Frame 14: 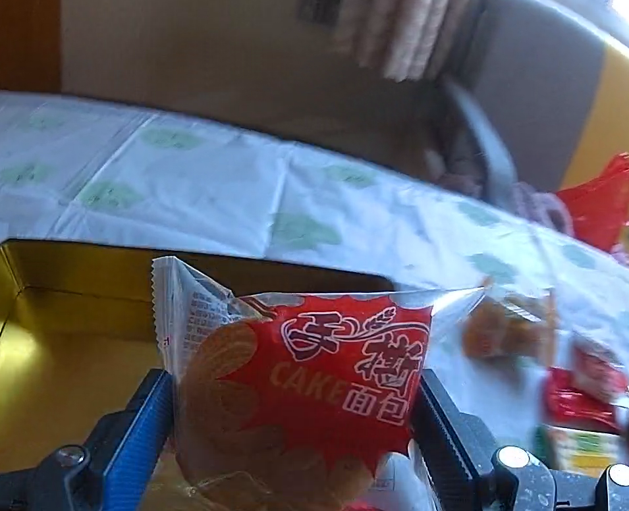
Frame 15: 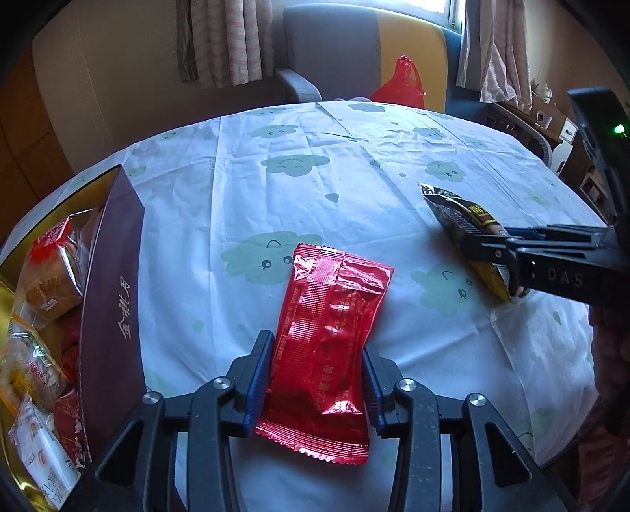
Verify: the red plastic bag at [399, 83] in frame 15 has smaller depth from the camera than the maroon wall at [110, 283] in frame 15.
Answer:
Nope.
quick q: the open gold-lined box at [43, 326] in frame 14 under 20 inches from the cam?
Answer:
Yep.
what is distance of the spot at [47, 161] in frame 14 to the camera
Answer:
Approximately 14.0 inches.
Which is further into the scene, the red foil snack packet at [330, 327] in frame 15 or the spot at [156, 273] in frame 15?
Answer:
I think the spot at [156, 273] in frame 15.
